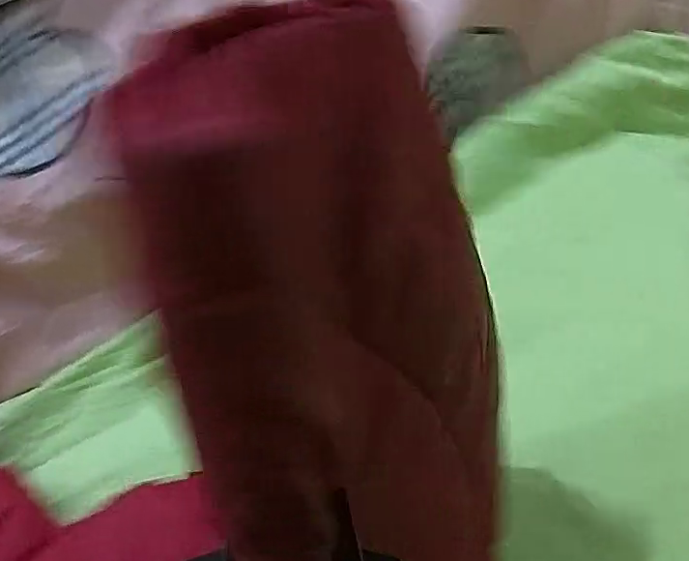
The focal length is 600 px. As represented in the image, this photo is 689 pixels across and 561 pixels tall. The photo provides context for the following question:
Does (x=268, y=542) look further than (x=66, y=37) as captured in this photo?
No

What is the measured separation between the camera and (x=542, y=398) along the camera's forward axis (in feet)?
0.925

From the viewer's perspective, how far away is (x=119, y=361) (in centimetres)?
42.9

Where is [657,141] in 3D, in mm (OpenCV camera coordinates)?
(244, -112, 411)

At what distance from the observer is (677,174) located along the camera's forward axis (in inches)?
14.92

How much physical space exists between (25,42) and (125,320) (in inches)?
9.54

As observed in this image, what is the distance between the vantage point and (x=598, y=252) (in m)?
0.346

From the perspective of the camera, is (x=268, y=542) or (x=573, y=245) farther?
(x=573, y=245)

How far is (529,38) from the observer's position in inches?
16.87

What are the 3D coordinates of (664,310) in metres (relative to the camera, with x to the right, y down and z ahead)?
(0.178, 0.012, 0.296)

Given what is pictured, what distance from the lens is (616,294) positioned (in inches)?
12.51

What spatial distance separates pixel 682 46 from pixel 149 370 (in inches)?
19.51

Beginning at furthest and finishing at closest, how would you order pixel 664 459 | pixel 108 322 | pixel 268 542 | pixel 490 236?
pixel 108 322 > pixel 490 236 > pixel 664 459 > pixel 268 542

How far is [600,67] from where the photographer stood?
422 mm

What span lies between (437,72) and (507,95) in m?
0.065

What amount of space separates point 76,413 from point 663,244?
43.2 cm

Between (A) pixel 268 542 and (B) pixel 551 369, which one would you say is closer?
(A) pixel 268 542

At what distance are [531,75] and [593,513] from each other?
1.127 feet

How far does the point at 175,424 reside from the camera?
0.374 metres

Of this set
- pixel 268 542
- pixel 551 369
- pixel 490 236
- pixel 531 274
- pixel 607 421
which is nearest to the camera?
pixel 268 542

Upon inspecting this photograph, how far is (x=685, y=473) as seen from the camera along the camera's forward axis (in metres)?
0.221

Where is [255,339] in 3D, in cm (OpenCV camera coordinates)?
(-1.0, 0.7, 6.7)
